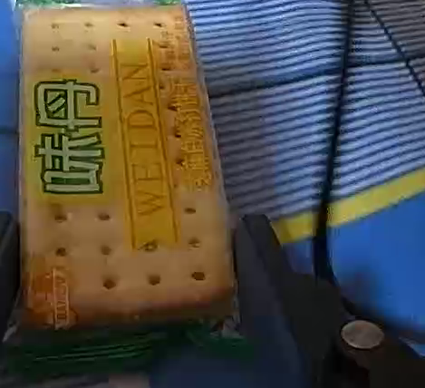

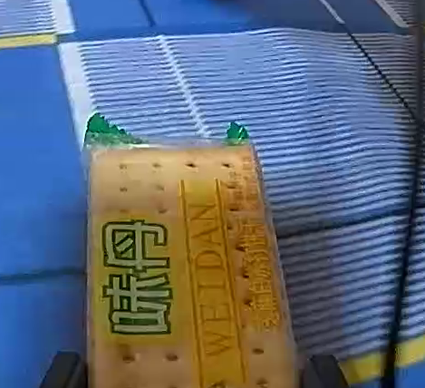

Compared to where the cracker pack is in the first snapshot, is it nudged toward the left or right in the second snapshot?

Right.

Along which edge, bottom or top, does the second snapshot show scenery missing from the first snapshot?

Top.

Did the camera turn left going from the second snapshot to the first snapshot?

No.

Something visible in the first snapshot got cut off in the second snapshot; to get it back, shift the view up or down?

Down.

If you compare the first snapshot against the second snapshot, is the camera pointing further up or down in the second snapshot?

Up.

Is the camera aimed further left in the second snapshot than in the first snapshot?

Yes.

